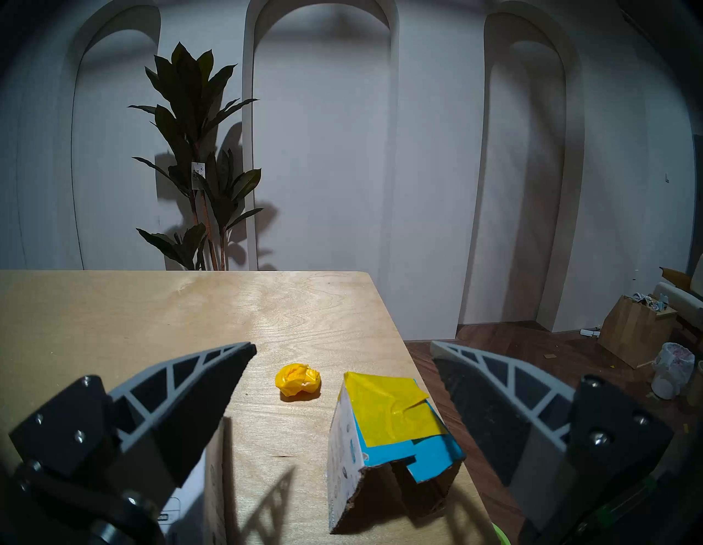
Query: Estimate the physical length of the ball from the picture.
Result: 3.5 centimetres.
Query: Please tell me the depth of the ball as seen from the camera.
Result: 20.2 centimetres.
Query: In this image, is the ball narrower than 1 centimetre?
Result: No.
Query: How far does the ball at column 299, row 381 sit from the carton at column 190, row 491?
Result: 11.4 centimetres.
